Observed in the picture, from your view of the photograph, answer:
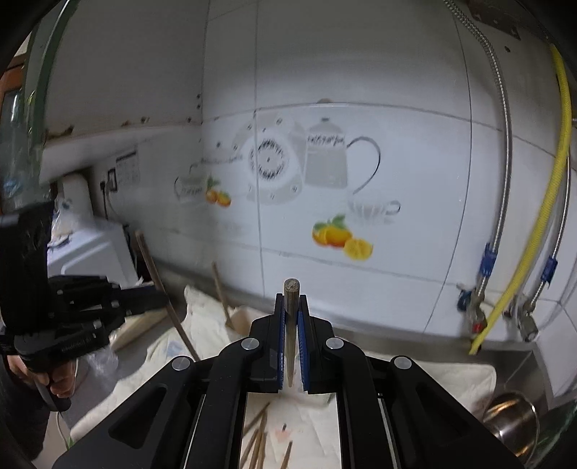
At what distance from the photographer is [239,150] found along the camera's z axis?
0.352m

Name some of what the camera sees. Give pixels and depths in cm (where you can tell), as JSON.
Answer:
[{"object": "yellow hose", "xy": [541, 217]}, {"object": "white cloth", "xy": [451, 379], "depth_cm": 28.5}, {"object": "tiled wall", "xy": [325, 180], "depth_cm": 31.5}, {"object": "white appliance", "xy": [94, 253]}]

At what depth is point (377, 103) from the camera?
0.778 feet

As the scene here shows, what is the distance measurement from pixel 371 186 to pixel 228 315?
296 millimetres

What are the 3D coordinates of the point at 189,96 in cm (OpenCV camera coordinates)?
(-18.1, -27.3, 30.9)

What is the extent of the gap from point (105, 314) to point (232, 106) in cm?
36.0

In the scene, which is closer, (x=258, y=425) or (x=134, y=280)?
(x=258, y=425)

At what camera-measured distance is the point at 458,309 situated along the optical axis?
0.288 meters

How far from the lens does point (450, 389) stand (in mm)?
279

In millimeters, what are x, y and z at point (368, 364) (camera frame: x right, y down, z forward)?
(28, 42, 66)

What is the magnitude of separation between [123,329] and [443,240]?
69.6 cm

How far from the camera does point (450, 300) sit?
291 millimetres

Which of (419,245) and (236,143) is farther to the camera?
(236,143)

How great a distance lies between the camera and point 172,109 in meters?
0.291

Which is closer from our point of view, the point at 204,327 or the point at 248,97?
the point at 248,97

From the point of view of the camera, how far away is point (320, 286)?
15.34 inches

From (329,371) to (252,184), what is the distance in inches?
13.44

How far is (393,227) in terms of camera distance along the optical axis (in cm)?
29.7
